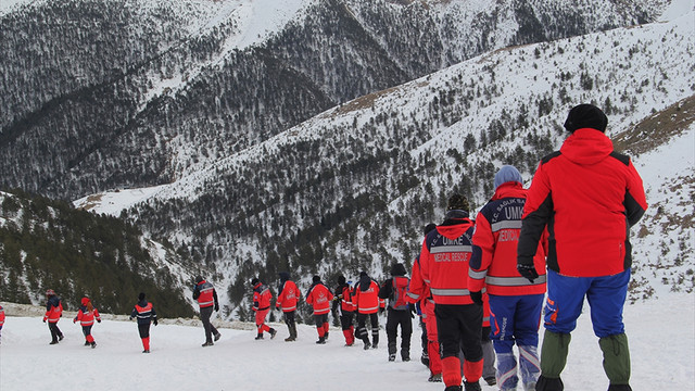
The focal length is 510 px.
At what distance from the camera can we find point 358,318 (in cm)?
1242

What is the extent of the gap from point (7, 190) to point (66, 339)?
47099mm

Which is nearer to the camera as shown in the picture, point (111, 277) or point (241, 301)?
point (111, 277)

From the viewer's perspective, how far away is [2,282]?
33.5 metres

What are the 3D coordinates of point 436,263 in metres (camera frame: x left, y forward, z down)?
(-0.97, 5.62, 0.74)

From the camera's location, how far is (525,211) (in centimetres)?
402

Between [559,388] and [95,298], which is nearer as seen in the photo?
[559,388]

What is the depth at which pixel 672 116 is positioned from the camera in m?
38.0

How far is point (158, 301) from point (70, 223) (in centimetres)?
1715

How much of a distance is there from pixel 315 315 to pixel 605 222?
1141 centimetres

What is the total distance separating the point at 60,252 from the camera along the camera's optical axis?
44.1 meters

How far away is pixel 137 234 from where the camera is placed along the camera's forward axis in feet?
205

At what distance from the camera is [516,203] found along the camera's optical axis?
4.70 metres

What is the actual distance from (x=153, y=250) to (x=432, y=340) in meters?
60.6

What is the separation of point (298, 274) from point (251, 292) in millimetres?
7569

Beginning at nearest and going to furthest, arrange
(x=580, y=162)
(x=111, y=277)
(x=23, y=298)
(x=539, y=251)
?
1. (x=580, y=162)
2. (x=539, y=251)
3. (x=23, y=298)
4. (x=111, y=277)

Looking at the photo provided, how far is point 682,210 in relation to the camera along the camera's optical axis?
857 inches

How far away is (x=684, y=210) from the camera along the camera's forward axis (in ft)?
70.9

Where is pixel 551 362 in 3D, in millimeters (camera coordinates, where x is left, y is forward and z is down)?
(-1534, 3881, 1256)

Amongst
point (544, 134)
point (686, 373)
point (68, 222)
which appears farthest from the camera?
point (544, 134)

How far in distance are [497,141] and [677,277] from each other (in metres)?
64.9

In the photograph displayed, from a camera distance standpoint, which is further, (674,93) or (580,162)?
(674,93)

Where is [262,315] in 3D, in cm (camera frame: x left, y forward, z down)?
(264, 1595, 372)
